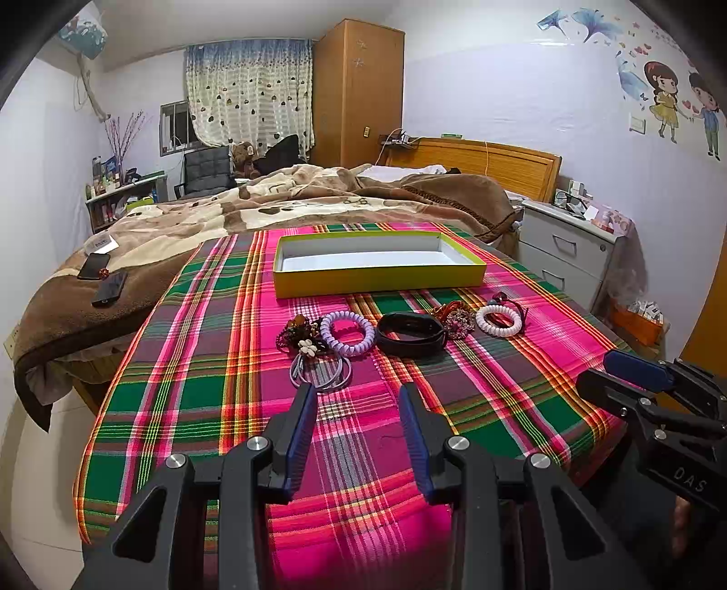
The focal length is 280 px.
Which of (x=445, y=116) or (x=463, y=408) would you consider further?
(x=445, y=116)

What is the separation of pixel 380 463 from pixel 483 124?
1883 mm

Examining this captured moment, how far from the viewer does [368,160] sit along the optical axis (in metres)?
2.029

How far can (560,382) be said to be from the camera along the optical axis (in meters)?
0.208

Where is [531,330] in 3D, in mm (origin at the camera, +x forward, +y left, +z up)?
(282, -200, -15)

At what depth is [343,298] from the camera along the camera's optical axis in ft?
1.059

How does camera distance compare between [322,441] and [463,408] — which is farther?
[463,408]

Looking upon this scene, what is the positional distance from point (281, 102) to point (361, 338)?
114.48 inches

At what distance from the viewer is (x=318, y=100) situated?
202.2cm

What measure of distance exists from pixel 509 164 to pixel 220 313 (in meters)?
1.568

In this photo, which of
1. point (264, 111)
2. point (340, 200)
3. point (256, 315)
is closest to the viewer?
point (256, 315)

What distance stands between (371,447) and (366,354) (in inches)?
3.69

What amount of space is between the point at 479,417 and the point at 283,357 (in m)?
0.167

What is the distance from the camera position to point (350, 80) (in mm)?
1588

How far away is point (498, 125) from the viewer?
3.987 feet

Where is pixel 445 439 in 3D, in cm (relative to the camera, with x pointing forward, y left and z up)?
(8.0, -2.7, -3.9)

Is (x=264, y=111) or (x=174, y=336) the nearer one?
(x=174, y=336)

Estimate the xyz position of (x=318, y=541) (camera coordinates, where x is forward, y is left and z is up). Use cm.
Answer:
(10.9, 2.2, -11.7)

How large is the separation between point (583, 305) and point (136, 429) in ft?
3.808

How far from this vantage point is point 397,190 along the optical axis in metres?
1.181

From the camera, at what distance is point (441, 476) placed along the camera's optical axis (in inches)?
2.68

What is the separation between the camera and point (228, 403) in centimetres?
18.5

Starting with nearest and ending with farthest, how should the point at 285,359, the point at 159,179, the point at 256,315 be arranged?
the point at 285,359, the point at 256,315, the point at 159,179
